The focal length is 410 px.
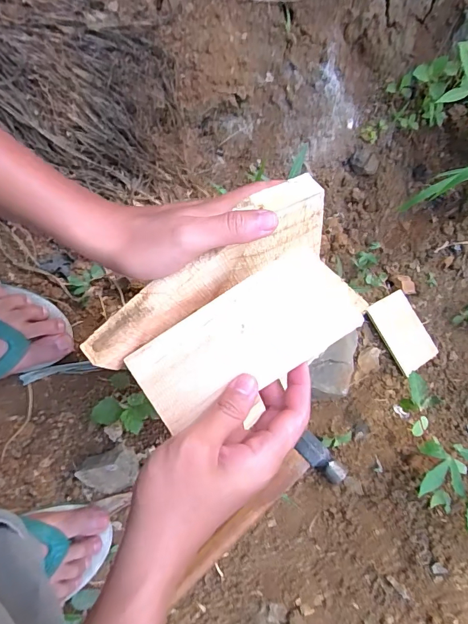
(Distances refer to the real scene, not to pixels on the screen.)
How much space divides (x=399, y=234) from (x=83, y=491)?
0.55 m

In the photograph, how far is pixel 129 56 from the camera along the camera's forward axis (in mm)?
479

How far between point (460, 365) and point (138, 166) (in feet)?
1.66

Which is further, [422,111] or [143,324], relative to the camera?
[422,111]

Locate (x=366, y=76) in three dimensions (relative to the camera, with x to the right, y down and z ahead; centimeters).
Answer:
(19.9, -35.4, 62.0)

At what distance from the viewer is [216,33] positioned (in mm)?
510

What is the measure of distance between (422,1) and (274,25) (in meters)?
0.27

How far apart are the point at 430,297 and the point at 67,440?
1.716 feet

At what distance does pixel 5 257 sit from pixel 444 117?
664 mm

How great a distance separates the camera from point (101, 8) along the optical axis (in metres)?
0.47

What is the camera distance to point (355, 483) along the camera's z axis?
480mm

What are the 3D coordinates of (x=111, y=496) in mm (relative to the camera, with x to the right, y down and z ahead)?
(-143, 216, 482)

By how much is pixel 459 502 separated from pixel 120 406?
0.40 meters

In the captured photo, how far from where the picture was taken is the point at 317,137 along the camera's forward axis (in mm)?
587

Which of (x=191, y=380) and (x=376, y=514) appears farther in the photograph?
(x=376, y=514)

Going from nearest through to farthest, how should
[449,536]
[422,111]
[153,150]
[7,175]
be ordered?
[7,175] → [449,536] → [153,150] → [422,111]

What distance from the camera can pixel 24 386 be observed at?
1.619 ft

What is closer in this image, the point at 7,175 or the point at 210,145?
the point at 7,175

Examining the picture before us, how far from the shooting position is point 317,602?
449mm

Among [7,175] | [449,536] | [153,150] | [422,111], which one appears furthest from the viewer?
[422,111]

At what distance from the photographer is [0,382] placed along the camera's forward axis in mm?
488

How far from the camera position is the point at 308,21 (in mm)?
553

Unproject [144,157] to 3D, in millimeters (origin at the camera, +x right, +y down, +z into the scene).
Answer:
(-111, -192, 512)
